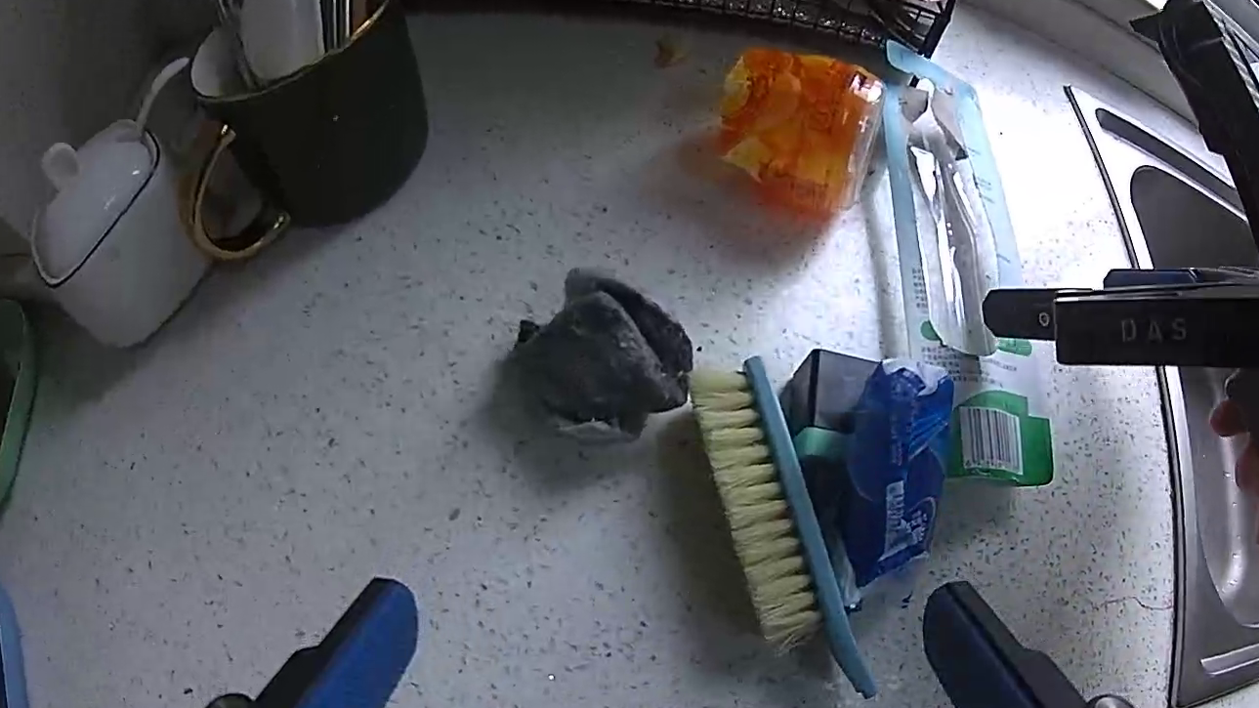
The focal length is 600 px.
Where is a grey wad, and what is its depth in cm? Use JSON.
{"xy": [608, 363], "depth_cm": 18.0}
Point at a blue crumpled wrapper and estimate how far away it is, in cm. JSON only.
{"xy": [897, 466], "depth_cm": 16.0}
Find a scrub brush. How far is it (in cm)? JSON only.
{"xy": [770, 505], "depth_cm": 17.8}
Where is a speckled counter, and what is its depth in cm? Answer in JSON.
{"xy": [286, 495], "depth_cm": 19.4}
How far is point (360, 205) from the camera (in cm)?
22.7
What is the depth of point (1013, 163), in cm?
28.7
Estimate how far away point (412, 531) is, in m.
0.197
